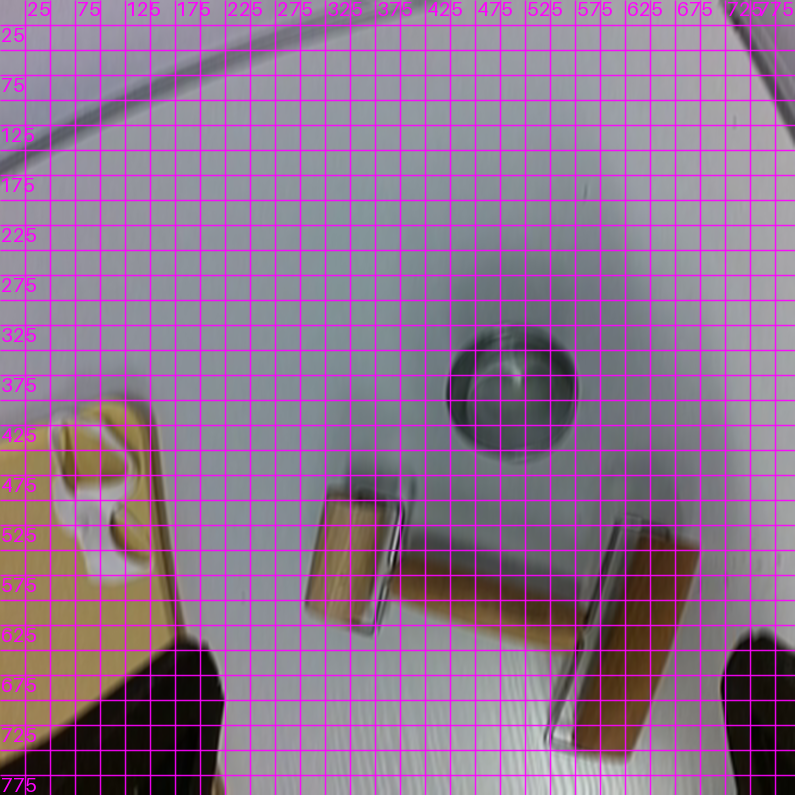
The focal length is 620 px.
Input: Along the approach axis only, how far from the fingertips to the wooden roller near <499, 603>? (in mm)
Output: 123 mm
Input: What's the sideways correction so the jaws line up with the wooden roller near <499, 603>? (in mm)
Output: 8 mm right
